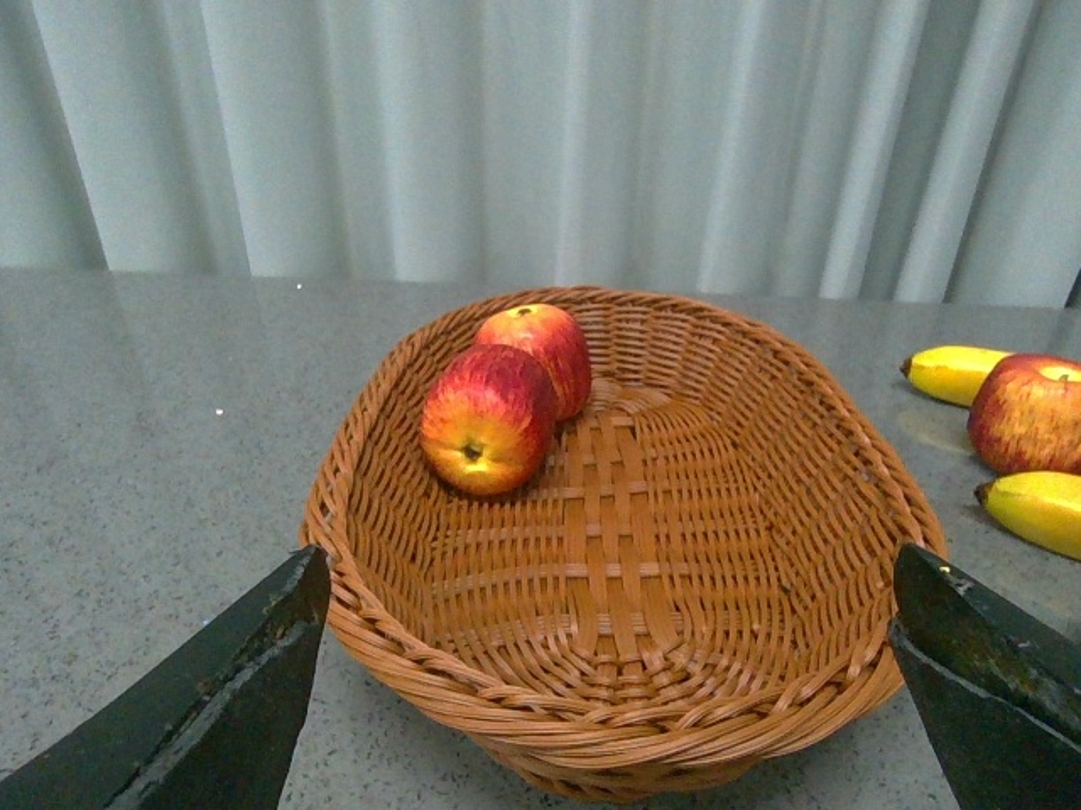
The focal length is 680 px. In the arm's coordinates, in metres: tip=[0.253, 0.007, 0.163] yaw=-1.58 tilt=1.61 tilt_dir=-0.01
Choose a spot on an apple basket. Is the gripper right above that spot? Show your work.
Apple basket: at (654, 620)
Spot straight below the gripper: below the picture
Gap right in the picture: about 0.041 m
Gap up in the picture: about 0.125 m
Picture right, in the arm's axes = (cos(yaw), sin(yaw)) = (cos(-1.58), sin(-1.58)) = (-0.009, -1.000)
Picture up, in the arm's axes = (-sin(yaw), cos(yaw)) = (1.000, -0.009)
Move = gap right * picture right + gap up * picture up = 0.041 * (-0.009, -1.000) + 0.125 * (1.000, -0.009) = (0.125, -0.042) m
Target = tip + move = (0.253, 0.007) + (0.125, -0.042) = (0.378, -0.035) m
Distance to move = sqrt(0.125^2 + (-0.042)^2) = 0.132 m
Lined up (within 0.02 m)? 0.132 >= 0.02, so no
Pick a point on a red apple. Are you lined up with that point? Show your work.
Red apple: at (546, 329)
Spot straight below the gripper: below the picture
Gap right in the picture: about -0.004 m
Gap up in the picture: about 0.270 m
Picture right, in the arm's axes = (cos(yaw), sin(yaw)) = (cos(-1.58), sin(-1.58)) = (-0.009, -1.000)
Picture up, in the arm's axes = (-sin(yaw), cos(yaw)) = (1.000, -0.009)
Move = gap right * picture right + gap up * picture up = -0.004 * (-0.009, -1.000) + 0.270 * (1.000, -0.009) = (0.270, 0.002) m
Target = tip + move = (0.253, 0.007) + (0.270, 0.002) = (0.523, 0.009) m
Distance to move = sqrt(0.270^2 + 0.002^2) = 0.270 m
Lined up (within 0.02 m)? 0.270 >= 0.02, so no
